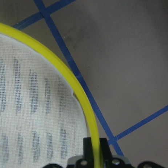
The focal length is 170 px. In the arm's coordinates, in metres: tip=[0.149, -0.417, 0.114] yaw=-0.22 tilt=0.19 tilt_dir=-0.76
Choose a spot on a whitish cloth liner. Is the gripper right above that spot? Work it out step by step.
Whitish cloth liner: at (13, 108)
Going straight down, the gripper lands at: (77, 109)
Offset right in the image ≈ -0.078 m
Offset up in the image ≈ 0.036 m
Image right, in the arm's axes = (cos(yaw), sin(yaw)) = (cos(-0.22), sin(-0.22)) = (0.976, -0.218)
Image up, in the arm's axes = (-sin(yaw), cos(yaw)) = (0.218, 0.976)
Move = offset right * image right + offset up * image up = -0.078 * (0.976, -0.218) + 0.036 * (0.218, 0.976) = (-0.068, 0.052) m
Target = tip + move = (0.149, -0.417) + (-0.068, 0.052) = (0.081, -0.365) m
Distance to move = sqrt((-0.068)^2 + 0.052^2) = 0.086 m
Lined up (within 0.02 m)? 0.086 >= 0.02, so no
